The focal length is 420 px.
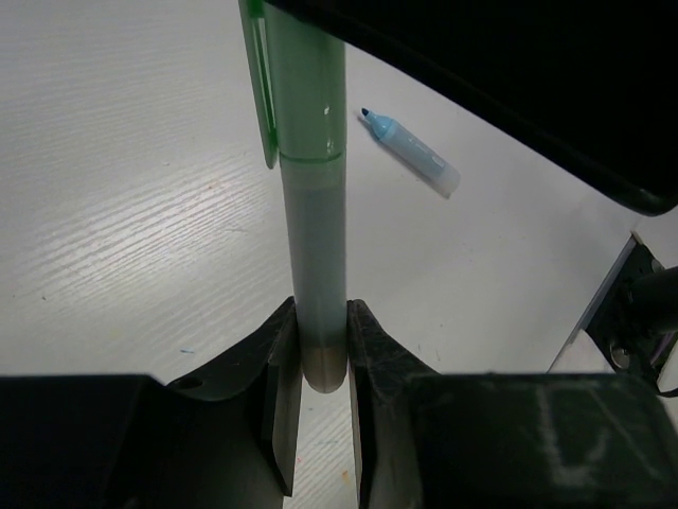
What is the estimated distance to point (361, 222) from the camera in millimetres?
304

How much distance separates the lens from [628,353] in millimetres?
410

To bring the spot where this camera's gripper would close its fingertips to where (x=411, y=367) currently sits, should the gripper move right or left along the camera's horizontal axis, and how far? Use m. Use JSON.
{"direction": "right", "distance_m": 0.020}

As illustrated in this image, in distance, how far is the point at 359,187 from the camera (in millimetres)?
315

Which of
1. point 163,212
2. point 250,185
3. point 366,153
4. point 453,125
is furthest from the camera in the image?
point 453,125

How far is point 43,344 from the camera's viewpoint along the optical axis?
18.9cm

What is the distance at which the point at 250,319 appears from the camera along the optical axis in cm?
24.0

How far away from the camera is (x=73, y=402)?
0.033m

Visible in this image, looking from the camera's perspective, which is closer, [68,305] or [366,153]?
[68,305]

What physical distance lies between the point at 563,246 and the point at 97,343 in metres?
0.417

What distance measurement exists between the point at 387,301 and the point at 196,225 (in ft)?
0.446

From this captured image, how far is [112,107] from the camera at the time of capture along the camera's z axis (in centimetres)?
24.3

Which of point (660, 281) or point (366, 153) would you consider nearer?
point (366, 153)

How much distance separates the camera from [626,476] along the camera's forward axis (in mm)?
30

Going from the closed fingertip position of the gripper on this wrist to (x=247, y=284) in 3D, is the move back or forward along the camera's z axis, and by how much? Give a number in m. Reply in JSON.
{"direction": "forward", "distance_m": 0.097}

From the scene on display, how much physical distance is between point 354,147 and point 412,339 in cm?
15.3

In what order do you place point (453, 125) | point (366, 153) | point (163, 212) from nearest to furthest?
point (163, 212) < point (366, 153) < point (453, 125)

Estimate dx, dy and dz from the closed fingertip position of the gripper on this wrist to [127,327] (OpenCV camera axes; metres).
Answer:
(-0.102, 0.017, 0.058)

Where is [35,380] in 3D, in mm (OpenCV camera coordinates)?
(-26, 10, 35)

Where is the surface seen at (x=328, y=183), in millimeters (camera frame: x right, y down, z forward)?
(-3, -17, 94)

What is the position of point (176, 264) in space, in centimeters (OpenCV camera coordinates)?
(-9.2, 0.2, 23.0)

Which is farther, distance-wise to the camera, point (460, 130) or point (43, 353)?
point (460, 130)

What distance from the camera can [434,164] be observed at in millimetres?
352

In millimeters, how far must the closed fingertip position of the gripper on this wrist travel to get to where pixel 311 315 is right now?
36

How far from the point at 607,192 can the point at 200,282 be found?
0.682ft

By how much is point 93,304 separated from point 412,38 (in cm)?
20.3

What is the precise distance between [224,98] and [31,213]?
13.9 centimetres
